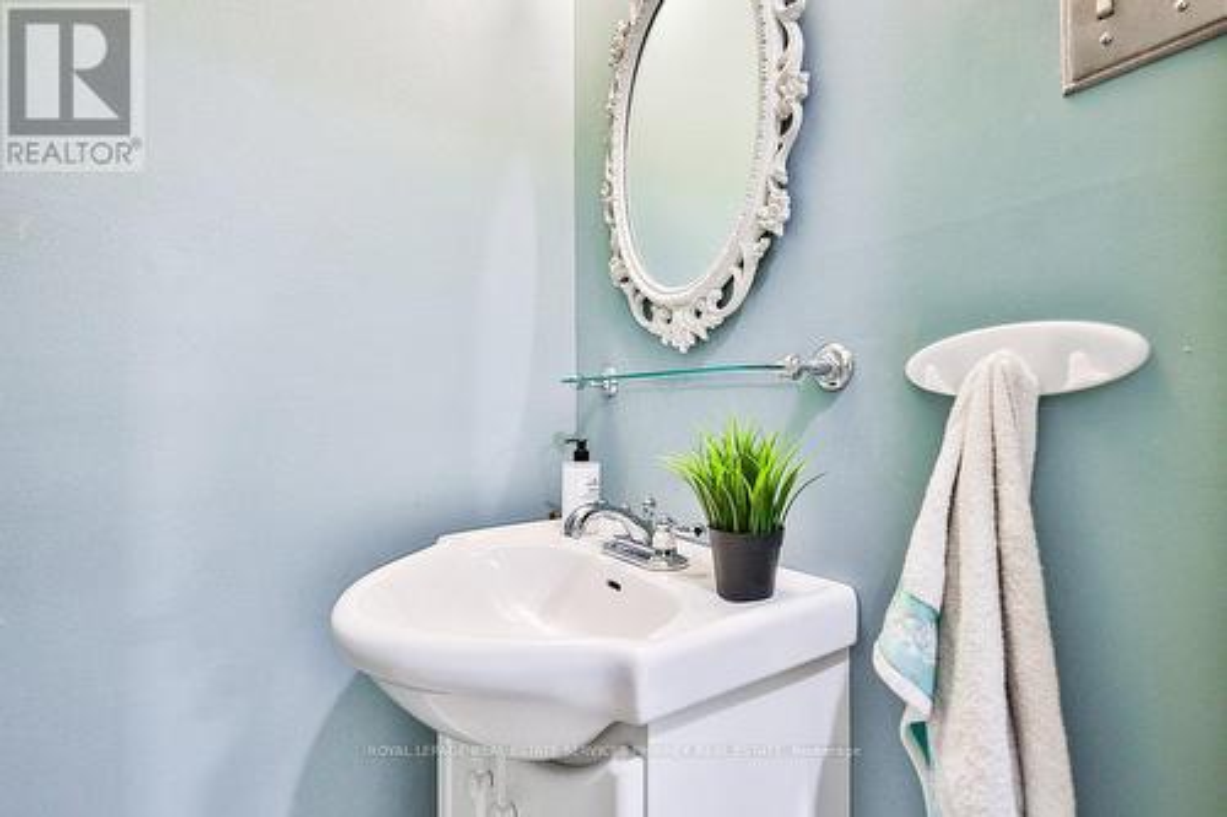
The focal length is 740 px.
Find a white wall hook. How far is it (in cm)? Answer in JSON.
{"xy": [1039, 352], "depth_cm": 68.7}
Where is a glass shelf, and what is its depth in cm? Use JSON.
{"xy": [788, 366], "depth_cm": 92.0}
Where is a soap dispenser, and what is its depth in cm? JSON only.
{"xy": [580, 477], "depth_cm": 120.3}
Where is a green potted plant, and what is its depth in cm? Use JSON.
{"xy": [744, 504], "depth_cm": 80.8}
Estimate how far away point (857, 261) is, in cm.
85.8
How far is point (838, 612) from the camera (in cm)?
83.1
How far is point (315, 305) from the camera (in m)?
1.16
